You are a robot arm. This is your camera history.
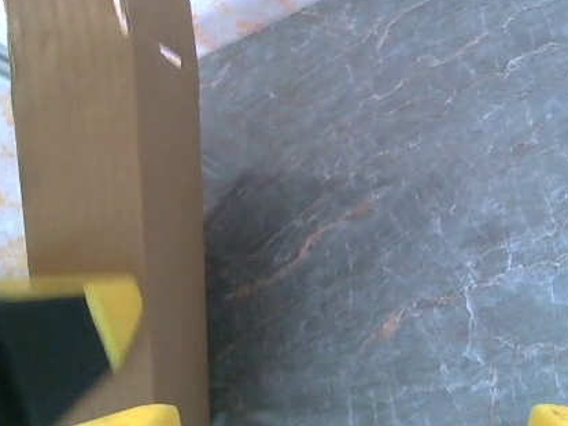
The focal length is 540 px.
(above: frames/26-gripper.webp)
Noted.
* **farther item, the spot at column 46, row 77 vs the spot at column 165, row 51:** The spot at column 165, row 51
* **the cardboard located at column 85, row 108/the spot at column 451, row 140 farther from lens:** The spot at column 451, row 140
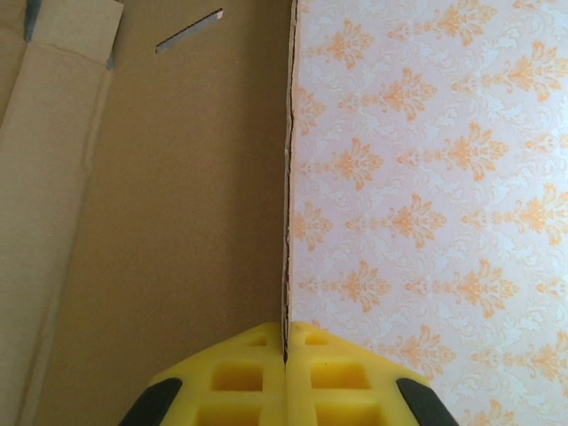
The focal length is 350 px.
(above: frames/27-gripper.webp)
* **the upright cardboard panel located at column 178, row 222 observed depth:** 16.8cm
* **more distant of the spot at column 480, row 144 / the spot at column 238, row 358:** The spot at column 480, row 144
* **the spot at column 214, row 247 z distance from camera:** 15.2cm
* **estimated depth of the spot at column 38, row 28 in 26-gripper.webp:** 23.0cm
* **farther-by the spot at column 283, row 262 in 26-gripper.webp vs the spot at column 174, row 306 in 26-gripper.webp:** 16.8cm
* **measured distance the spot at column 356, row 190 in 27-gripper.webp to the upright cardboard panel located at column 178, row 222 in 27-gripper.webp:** 27.3cm
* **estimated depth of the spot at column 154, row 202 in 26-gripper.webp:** 26.4cm
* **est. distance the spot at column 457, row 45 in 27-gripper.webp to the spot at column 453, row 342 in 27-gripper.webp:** 31.9cm
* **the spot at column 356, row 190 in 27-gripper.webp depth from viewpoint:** 40.5cm
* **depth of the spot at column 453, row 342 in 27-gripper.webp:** 36.7cm
